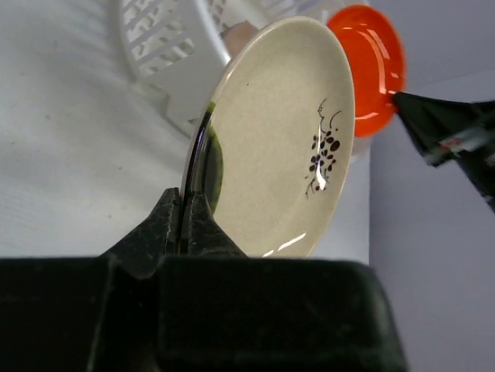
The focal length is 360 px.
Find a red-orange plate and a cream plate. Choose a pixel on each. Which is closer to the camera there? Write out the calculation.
Red-orange plate: pixel (370, 40), depth ≈ 42.4 cm
Cream plate: pixel (270, 155), depth ≈ 20.2 cm
Compare the depths: 20.2 < 42.4
Answer: cream plate
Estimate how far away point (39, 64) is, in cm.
35.6
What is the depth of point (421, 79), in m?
0.90
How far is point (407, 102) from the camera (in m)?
0.43
